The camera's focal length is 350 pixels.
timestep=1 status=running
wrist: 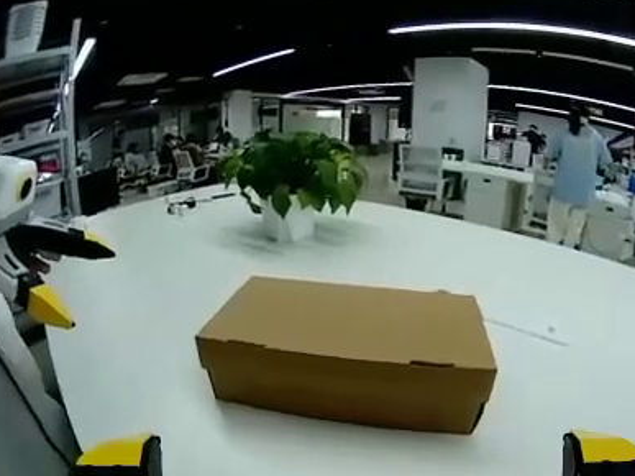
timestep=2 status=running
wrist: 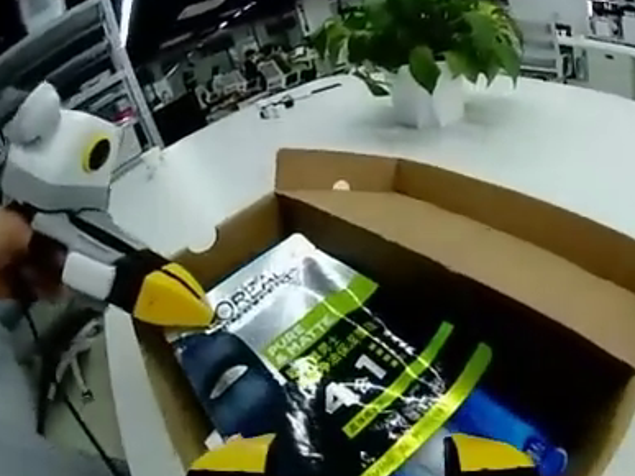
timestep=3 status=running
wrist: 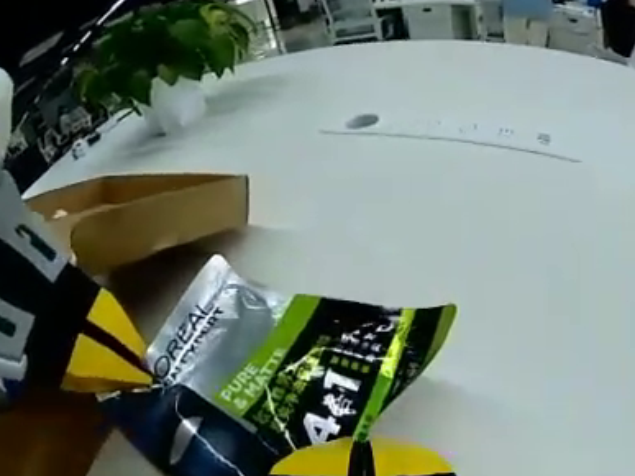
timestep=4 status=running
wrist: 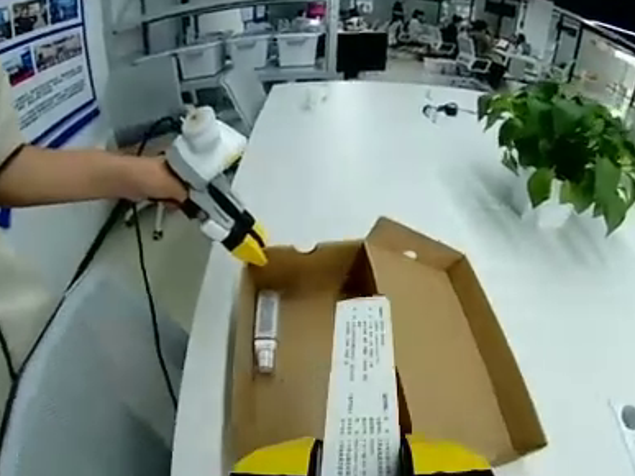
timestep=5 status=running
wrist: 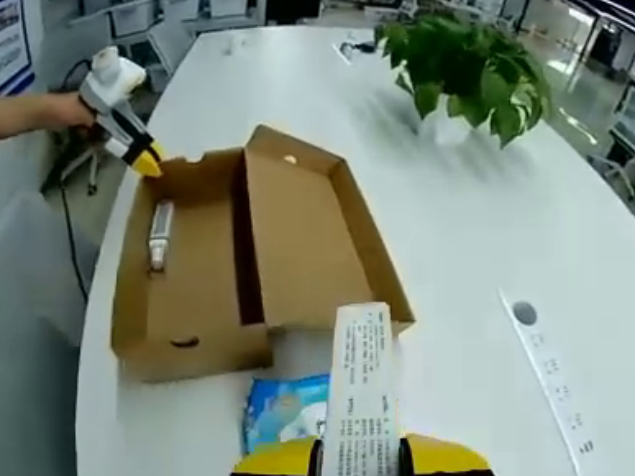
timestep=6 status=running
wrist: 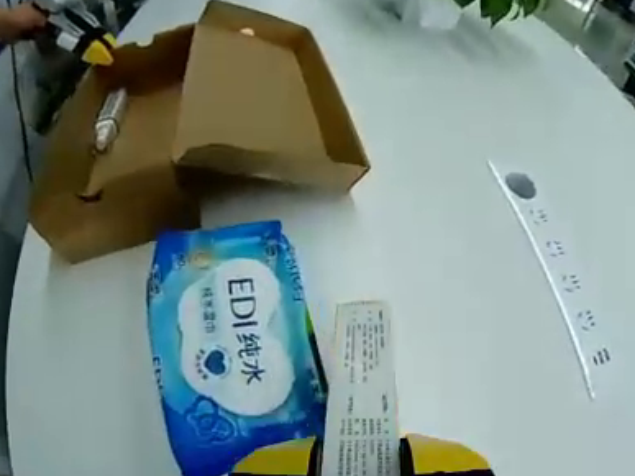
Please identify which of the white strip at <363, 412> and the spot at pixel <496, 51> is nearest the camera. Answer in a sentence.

Of the white strip at <363, 412> and the spot at pixel <496, 51>, the camera is closer to the white strip at <363, 412>.

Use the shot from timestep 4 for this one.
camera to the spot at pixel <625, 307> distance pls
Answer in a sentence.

Seen from the camera, the spot at pixel <625, 307> lies at a depth of 1.4 feet.

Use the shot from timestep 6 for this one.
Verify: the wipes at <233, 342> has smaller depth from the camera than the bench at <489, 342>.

yes

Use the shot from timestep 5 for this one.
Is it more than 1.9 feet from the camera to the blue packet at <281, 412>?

no

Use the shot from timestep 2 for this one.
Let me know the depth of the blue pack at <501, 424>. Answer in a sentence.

Relative to the camera, the blue pack at <501, 424> sits at a depth of 0.4 feet.

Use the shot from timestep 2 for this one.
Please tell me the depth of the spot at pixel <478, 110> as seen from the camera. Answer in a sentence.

Relative to the camera, the spot at pixel <478, 110> sits at a depth of 2.1 feet.

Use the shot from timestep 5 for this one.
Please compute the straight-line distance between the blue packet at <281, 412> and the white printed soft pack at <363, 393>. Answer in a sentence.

A straight line from the blue packet at <281, 412> to the white printed soft pack at <363, 393> would be 0.7 feet long.

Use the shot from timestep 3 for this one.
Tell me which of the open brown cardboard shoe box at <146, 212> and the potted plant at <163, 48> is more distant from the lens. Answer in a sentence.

From the camera's viewpoint, the farther of the open brown cardboard shoe box at <146, 212> and the potted plant at <163, 48> is the potted plant.

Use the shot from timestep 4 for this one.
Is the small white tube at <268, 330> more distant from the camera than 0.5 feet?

yes

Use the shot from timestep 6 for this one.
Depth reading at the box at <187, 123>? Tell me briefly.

The depth of the box at <187, 123> is 0.9 feet.

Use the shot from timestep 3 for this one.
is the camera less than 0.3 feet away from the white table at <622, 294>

no

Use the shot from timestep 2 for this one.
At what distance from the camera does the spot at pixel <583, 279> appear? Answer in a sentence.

Measured from the camera, the spot at pixel <583, 279> is 0.6 feet away.

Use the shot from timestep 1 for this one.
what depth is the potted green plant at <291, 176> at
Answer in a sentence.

Judging by eye, the potted green plant at <291, 176> is 2.7 feet from the camera.

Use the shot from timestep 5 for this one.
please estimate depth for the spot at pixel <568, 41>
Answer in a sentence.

Looking through the camera, the spot at pixel <568, 41> is about 13.7 feet away.

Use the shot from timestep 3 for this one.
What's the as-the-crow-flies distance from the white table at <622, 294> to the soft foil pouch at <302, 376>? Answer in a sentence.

Taking depth into account, the white table at <622, 294> and the soft foil pouch at <302, 376> are 0.6 feet apart.

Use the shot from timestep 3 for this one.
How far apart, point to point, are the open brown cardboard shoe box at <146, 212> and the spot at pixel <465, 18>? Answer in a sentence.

From the open brown cardboard shoe box at <146, 212> to the spot at pixel <465, 18> it is 10.6 feet.

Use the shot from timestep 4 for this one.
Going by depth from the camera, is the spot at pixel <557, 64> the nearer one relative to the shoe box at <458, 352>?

no

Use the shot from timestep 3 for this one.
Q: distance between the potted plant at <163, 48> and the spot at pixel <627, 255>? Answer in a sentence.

The potted plant at <163, 48> and the spot at pixel <627, 255> are 2.3 feet apart.

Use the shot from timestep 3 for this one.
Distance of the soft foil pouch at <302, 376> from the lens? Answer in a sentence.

The soft foil pouch at <302, 376> is at a depth of 0.5 feet.

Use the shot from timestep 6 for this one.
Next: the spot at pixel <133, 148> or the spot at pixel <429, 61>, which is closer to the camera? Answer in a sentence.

Comparing the spot at pixel <133, 148> and the spot at pixel <429, 61>, the smaller distance from the camera belongs to the spot at pixel <133, 148>.

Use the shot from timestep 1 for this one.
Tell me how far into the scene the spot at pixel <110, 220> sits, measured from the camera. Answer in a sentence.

Seen from the camera, the spot at pixel <110, 220> lies at a depth of 4.4 feet.

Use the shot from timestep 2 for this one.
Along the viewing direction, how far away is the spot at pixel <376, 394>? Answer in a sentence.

The spot at pixel <376, 394> has a depth from the camera of 0.5 feet.

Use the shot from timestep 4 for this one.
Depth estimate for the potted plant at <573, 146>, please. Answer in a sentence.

The range from the camera to the potted plant at <573, 146> is 1.5 feet.

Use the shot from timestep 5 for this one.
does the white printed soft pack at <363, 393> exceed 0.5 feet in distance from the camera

no

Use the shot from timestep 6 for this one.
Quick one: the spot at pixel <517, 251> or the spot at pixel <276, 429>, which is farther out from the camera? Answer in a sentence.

When the spot at pixel <276, 429> and the spot at pixel <517, 251> are compared by camera distance, the farther is the spot at pixel <517, 251>.

